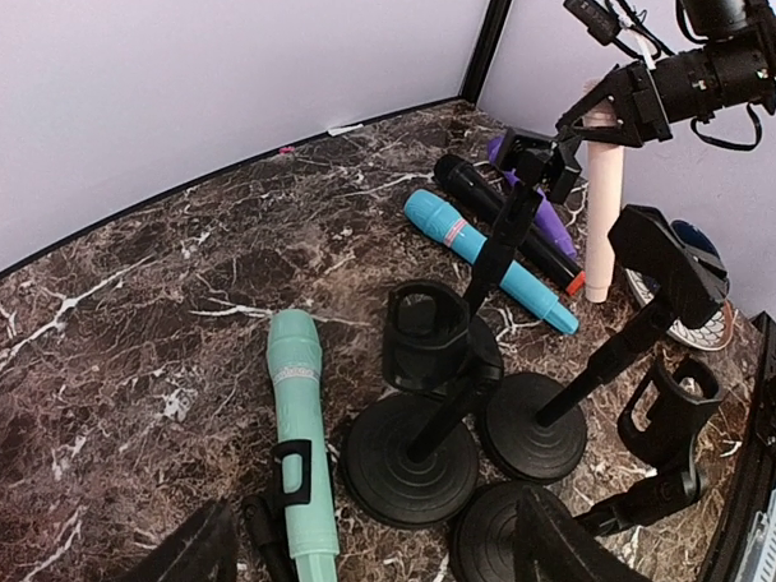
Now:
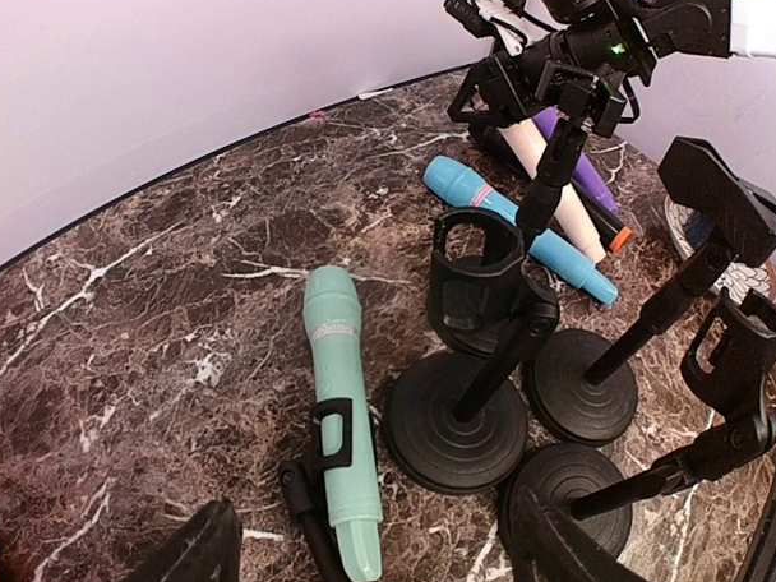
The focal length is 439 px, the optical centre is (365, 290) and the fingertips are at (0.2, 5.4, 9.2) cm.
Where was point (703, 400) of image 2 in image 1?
[638, 454]
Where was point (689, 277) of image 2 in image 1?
[634, 334]
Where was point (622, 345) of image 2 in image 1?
[572, 390]
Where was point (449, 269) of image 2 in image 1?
[399, 341]
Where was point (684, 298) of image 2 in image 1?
[628, 353]
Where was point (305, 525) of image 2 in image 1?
[267, 556]
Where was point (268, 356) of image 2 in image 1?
[233, 394]
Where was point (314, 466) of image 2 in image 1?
[275, 502]
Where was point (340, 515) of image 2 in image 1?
[300, 548]
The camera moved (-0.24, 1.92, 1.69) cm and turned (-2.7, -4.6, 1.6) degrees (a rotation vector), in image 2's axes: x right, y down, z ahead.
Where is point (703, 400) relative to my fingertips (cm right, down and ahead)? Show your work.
Match in image 1: (638, 454)
Lens distortion: too large to triangulate
Depth by eye ≈ 15.1 cm
Right of the camera ≈ 15.1 cm
Down from the camera ≈ 4.9 cm
From the fingertips = (right, down, depth) − fingertips = (15.1, 4.9, 15.1) − (0.2, 5.4, 9.2) = (14.9, -0.5, 5.9) cm
Would the fingertips close on that exact spot? no
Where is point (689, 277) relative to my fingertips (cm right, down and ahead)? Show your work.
Match in image 1: (634, 334)
Lens distortion: too large to triangulate
Depth by eye ≈ 20.9 cm
Right of the camera ≈ 19.0 cm
Down from the camera ≈ -0.8 cm
From the fingertips = (right, down, depth) − fingertips = (19.0, -0.8, 20.9) − (0.2, 5.4, 9.2) = (18.8, -6.2, 11.7) cm
Would the fingertips close on that exact spot? no
